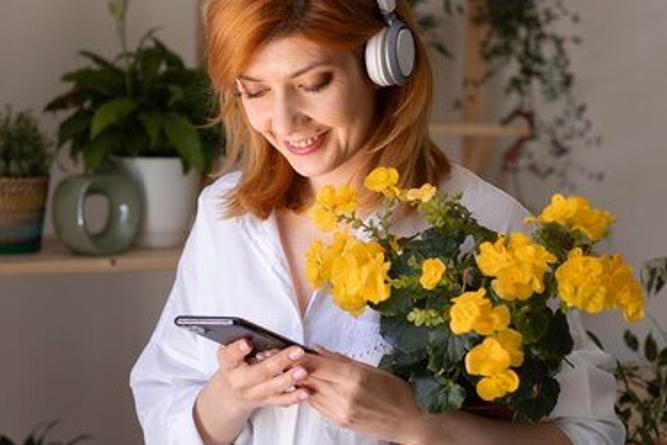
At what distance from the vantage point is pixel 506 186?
346 cm

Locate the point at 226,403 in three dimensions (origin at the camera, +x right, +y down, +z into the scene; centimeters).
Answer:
(-11, 19, 153)

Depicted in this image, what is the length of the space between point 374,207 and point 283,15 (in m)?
0.26

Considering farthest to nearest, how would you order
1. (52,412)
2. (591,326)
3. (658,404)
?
1. (591,326)
2. (52,412)
3. (658,404)

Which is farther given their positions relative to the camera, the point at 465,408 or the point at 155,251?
the point at 155,251

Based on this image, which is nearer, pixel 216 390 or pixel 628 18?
pixel 216 390

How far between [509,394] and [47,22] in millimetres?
1636

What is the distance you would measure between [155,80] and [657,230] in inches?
69.4

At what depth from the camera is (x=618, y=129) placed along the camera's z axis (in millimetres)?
3652

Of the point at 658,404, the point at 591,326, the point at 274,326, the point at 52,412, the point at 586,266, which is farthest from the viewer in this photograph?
the point at 591,326

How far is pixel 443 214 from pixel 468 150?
1.93 m

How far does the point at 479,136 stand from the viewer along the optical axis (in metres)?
3.26

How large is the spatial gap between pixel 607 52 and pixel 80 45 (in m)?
1.39

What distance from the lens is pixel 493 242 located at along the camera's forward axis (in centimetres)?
142

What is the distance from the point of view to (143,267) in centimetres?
240

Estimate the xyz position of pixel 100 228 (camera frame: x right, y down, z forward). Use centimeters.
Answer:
(-42, 1, 263)

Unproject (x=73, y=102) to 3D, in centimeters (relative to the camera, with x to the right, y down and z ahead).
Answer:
(-42, -20, 241)

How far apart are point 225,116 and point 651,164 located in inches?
86.7

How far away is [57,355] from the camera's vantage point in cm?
289

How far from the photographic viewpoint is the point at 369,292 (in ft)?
4.52

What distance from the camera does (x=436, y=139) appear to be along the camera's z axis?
3360mm

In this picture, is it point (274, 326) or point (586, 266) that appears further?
point (274, 326)

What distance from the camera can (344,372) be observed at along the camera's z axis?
4.62 ft
